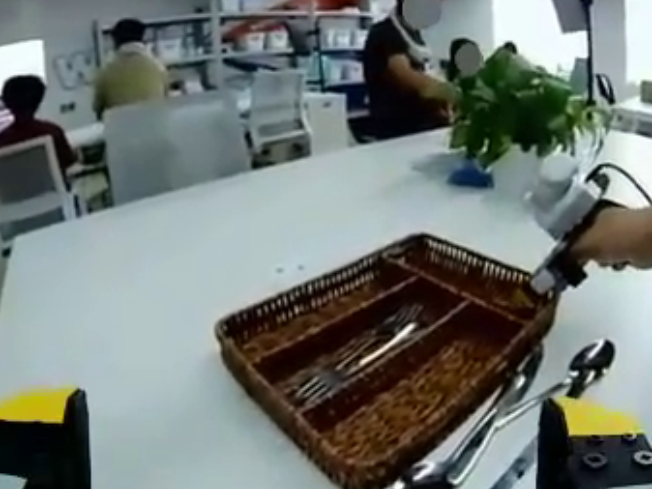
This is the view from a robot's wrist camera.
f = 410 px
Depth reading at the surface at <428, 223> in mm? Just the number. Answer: 783
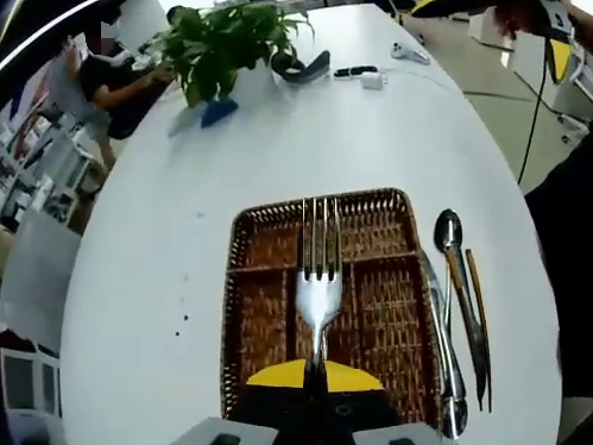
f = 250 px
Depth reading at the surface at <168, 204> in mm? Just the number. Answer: 530
